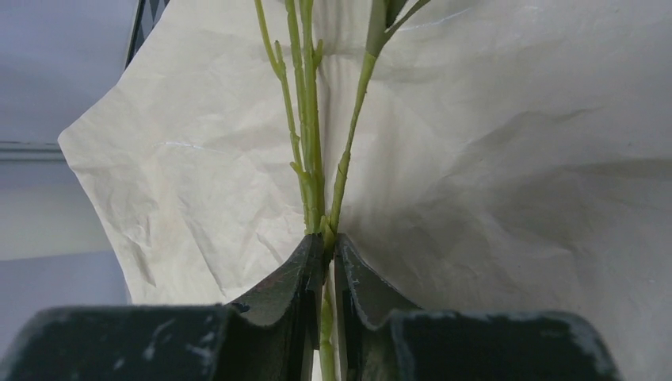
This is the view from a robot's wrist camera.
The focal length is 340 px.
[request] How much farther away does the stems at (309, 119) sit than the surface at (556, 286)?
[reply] Along the depth axis, the stems at (309, 119) lie beyond the surface at (556, 286) by 0.058 meters.
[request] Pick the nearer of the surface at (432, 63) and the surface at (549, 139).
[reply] When the surface at (432, 63) and the surface at (549, 139) are compared by distance to the camera, the closer is the surface at (549, 139).
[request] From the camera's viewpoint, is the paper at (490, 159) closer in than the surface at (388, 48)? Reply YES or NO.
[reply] YES
